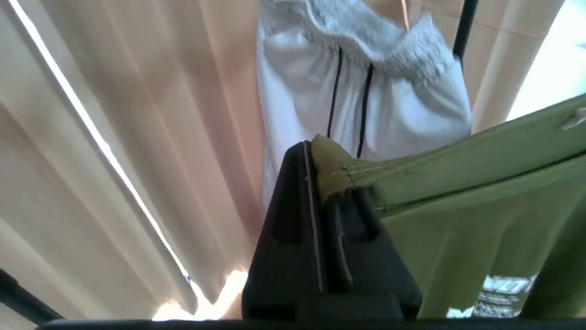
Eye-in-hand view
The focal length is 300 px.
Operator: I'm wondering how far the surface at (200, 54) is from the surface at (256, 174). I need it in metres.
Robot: 0.352
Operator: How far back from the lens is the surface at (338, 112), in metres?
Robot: 0.440
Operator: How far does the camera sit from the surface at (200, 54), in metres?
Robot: 0.567
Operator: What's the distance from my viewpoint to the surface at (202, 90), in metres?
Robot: 0.610
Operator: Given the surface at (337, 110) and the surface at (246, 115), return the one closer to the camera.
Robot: surface at (337, 110)
